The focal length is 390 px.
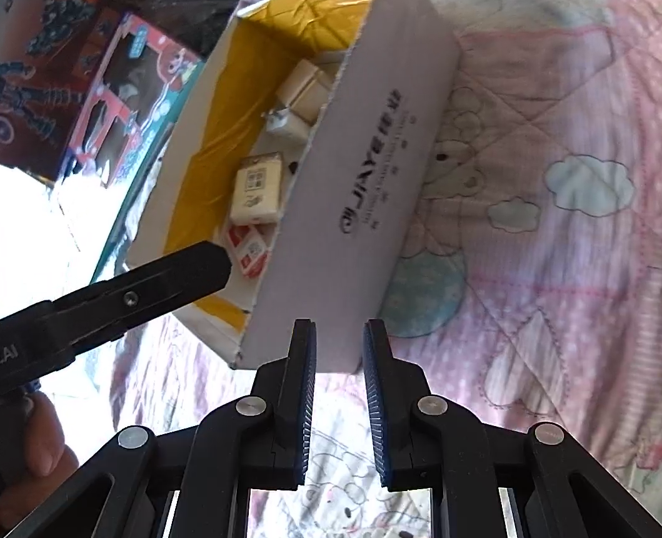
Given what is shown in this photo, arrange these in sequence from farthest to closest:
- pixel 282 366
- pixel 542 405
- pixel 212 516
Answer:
pixel 542 405 → pixel 282 366 → pixel 212 516

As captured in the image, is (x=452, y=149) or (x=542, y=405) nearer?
(x=542, y=405)

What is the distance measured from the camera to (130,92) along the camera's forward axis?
0.577m

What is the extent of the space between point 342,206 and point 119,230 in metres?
0.538

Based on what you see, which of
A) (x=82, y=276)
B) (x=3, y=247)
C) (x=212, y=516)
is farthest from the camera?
(x=3, y=247)

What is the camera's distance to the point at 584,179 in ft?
0.707

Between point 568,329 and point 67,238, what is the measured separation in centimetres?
86.9

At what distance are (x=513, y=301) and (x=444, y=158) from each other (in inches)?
5.06

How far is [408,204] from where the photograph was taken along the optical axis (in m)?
0.290

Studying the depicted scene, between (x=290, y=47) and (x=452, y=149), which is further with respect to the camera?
(x=290, y=47)

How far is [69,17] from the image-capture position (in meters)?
0.518

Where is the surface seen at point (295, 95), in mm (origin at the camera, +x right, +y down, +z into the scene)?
(-36, -175, 363)

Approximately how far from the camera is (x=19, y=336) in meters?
0.080

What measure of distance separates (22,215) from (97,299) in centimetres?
170.7

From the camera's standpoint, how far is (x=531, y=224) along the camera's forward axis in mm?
236

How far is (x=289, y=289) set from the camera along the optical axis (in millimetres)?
222

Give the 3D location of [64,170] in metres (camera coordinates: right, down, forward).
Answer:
(-0.601, -0.205, 0.695)

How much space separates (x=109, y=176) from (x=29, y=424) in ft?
2.024

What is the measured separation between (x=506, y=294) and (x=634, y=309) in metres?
0.090

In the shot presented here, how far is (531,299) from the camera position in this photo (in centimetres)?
22.7

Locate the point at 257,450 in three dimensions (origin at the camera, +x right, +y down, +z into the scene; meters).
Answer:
(-0.015, 0.039, 0.075)

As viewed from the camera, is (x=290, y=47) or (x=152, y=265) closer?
(x=152, y=265)

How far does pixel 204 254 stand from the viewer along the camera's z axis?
5.39 inches
